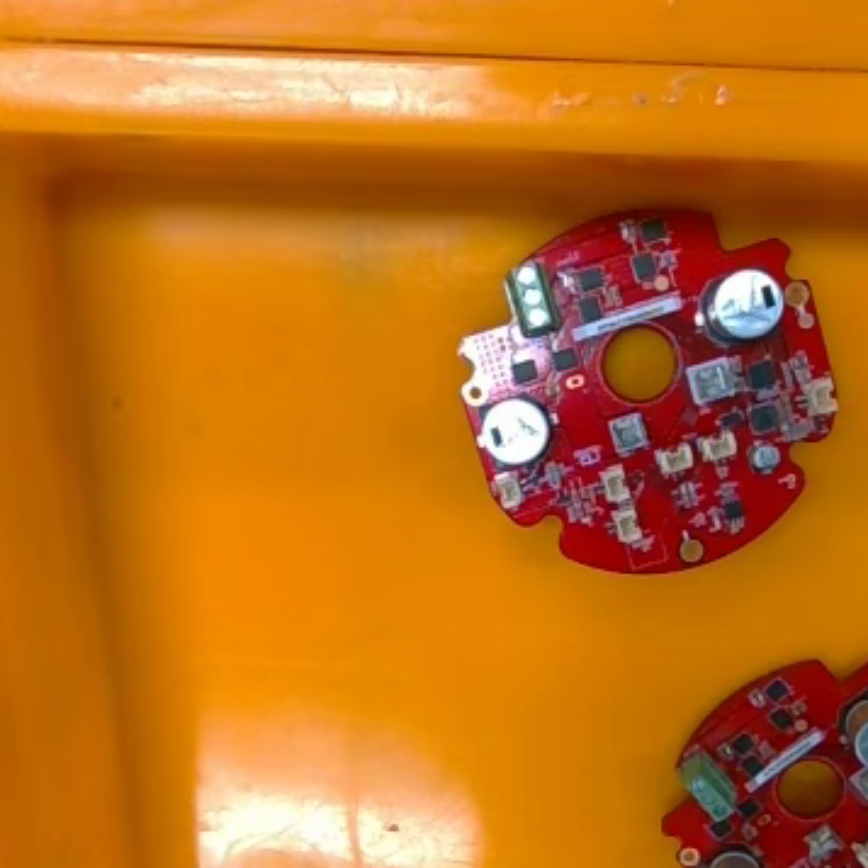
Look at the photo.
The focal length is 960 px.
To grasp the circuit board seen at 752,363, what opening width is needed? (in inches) 3.6 inches
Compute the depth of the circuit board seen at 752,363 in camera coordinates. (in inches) 9.4 inches
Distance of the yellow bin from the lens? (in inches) 10.9 inches
